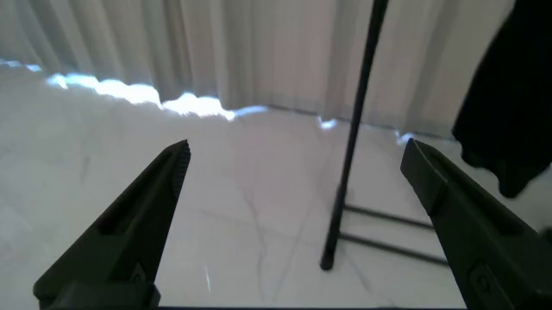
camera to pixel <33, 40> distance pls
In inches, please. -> 65.0
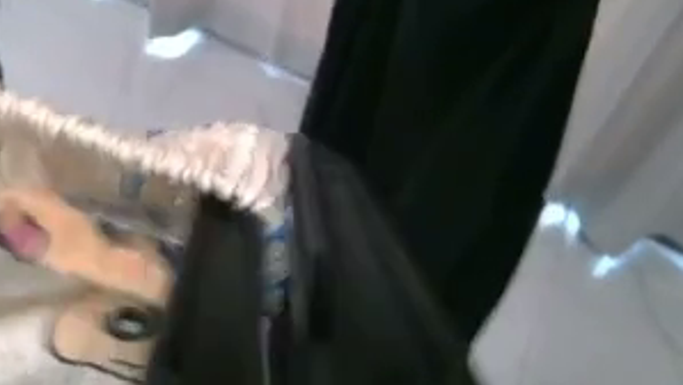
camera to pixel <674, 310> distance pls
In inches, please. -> 54.6
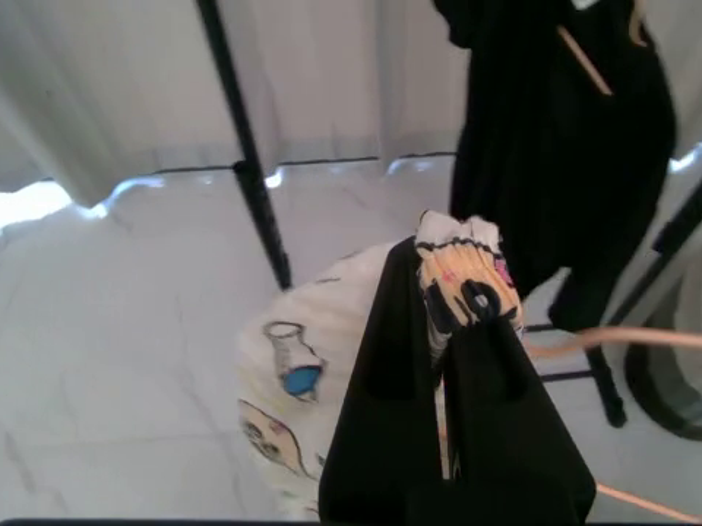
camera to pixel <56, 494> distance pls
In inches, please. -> 44.1
